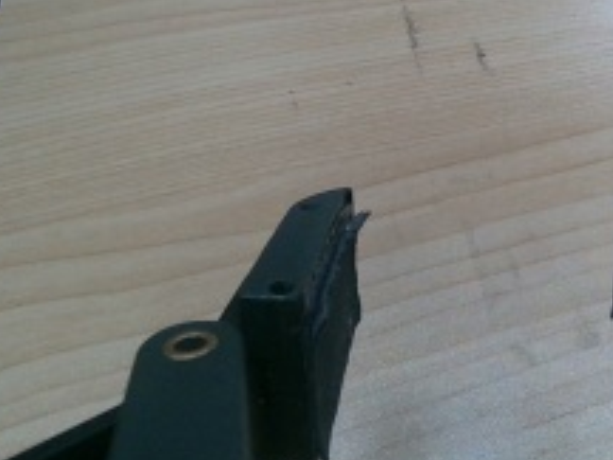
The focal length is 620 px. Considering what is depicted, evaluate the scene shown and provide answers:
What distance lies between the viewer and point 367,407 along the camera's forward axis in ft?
0.474

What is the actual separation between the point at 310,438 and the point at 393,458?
65 millimetres

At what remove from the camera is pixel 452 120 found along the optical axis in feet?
0.602

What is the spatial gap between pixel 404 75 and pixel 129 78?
93 millimetres

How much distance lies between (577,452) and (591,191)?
71 millimetres

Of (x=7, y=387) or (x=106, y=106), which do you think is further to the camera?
(x=106, y=106)

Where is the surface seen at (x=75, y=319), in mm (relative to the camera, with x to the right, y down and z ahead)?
(-58, 23, 174)

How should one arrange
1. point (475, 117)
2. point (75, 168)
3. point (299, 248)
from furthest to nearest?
point (75, 168) > point (475, 117) > point (299, 248)

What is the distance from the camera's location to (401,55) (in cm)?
20.2

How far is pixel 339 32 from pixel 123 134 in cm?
7.8

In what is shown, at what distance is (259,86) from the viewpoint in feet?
0.679

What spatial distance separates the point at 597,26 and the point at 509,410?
0.134 m

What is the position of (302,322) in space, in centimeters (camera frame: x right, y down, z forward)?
(0.0, 1.1, 7.6)

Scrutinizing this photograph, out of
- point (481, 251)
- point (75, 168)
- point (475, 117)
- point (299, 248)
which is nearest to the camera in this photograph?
point (299, 248)

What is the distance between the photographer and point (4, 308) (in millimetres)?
181

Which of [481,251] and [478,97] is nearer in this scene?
[481,251]

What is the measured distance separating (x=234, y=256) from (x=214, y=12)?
0.343 feet

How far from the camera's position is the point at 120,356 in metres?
0.166

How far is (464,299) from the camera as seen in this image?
153 mm

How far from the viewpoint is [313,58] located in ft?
0.686

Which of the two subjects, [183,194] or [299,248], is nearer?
[299,248]

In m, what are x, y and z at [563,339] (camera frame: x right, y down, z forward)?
(0.062, 0.027, 0.142)

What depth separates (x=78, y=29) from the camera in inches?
9.45
